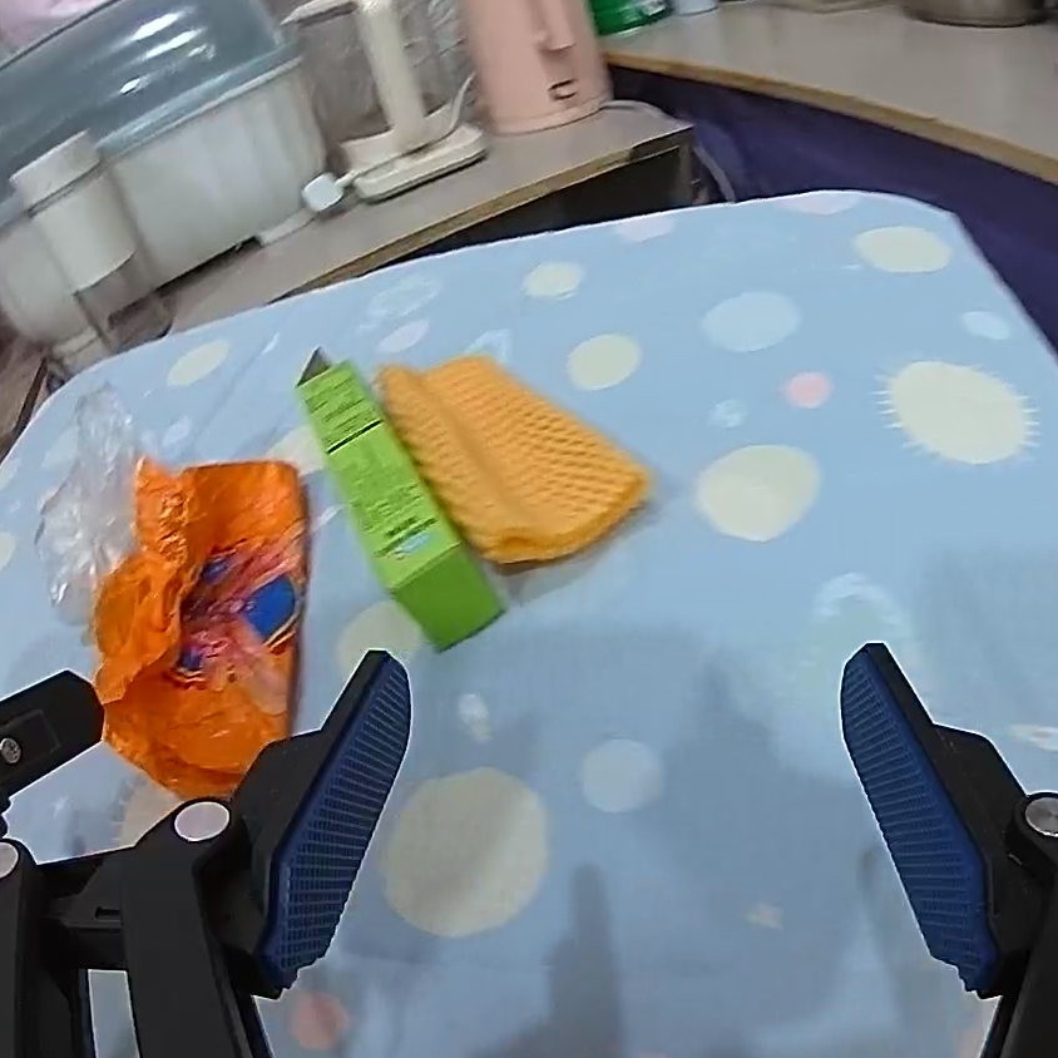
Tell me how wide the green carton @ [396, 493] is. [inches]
1.2 inches
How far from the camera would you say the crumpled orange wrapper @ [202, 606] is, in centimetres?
26.7 centimetres
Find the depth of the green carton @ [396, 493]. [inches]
10.5 inches
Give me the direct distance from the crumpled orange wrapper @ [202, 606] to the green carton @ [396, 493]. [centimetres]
9.5 centimetres
